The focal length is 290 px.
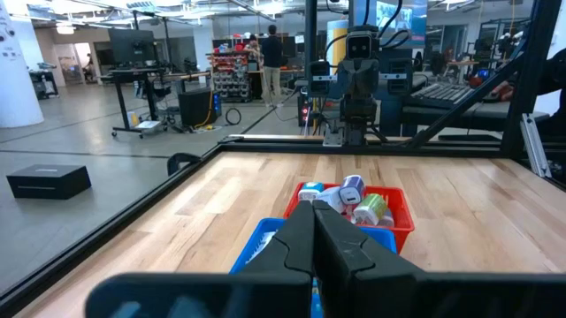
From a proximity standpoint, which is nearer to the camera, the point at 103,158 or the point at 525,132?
the point at 525,132

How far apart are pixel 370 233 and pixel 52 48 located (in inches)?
242.48

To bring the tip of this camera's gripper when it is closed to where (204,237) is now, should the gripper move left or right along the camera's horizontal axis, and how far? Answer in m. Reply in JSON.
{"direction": "left", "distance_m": 0.129}

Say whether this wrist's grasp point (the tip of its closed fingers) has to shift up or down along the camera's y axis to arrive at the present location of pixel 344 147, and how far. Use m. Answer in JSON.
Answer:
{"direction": "up", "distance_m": 0.054}

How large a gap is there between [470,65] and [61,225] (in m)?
5.125

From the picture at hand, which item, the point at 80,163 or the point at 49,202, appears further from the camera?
the point at 80,163

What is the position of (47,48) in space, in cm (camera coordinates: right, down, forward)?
(-389.9, -186.1, 463.3)

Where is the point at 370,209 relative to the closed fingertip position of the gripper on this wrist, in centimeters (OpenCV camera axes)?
(9.8, 4.2, 25.3)

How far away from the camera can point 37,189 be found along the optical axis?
7.822 feet

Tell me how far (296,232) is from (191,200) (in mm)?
489

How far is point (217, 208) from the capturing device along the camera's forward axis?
49.8 cm

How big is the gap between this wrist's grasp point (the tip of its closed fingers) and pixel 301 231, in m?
0.033

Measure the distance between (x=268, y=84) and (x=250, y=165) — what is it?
171.67 inches

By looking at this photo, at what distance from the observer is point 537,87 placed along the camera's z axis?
60.7 cm

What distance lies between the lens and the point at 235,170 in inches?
25.96

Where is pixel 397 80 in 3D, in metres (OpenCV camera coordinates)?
(0.208, -0.151, 0.530)

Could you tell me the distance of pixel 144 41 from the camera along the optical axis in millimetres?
3502

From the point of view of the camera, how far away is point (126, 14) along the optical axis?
463.3cm

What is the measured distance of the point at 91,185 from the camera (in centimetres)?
256.3

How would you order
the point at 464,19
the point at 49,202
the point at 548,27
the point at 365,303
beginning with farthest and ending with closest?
the point at 464,19 > the point at 49,202 > the point at 548,27 > the point at 365,303

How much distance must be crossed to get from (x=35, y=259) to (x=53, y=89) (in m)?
4.379

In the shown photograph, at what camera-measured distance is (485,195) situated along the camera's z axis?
19.82 inches

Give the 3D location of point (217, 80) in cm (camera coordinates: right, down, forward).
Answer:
(-116.2, -139.2, 491.4)

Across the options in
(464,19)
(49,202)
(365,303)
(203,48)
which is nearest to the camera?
(365,303)

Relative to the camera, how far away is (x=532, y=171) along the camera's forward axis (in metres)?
0.592

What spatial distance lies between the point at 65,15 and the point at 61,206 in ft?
12.933

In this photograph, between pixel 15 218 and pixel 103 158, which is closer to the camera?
pixel 15 218
